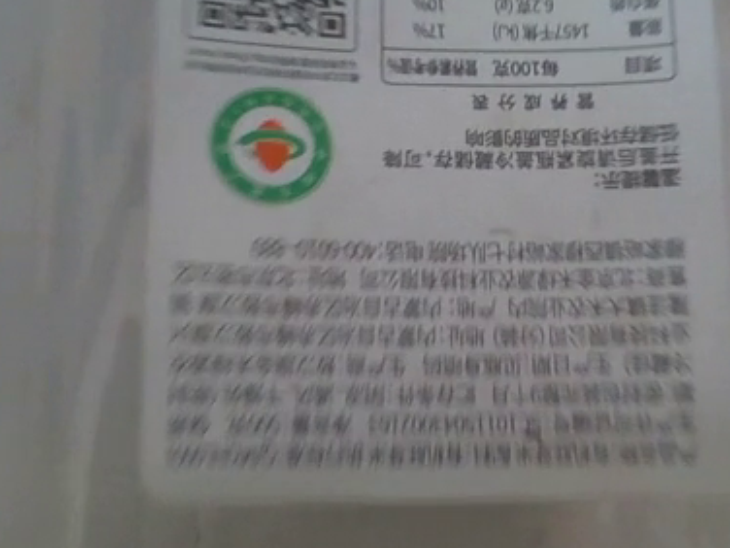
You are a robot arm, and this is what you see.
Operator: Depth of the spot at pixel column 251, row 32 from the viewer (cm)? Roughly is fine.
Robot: Looking through the camera, the spot at pixel column 251, row 32 is about 14 cm away.
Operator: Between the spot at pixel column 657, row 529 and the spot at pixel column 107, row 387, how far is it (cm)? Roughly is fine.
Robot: In the real scene, the spot at pixel column 107, row 387 and the spot at pixel column 657, row 529 are separated by 10 cm, point to point.
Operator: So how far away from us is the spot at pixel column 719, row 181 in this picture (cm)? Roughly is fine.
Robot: Looking through the camera, the spot at pixel column 719, row 181 is about 13 cm away.
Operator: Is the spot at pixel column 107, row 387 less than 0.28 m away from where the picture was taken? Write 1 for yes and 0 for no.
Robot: 1
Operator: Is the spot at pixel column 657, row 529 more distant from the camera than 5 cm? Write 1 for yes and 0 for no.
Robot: 1
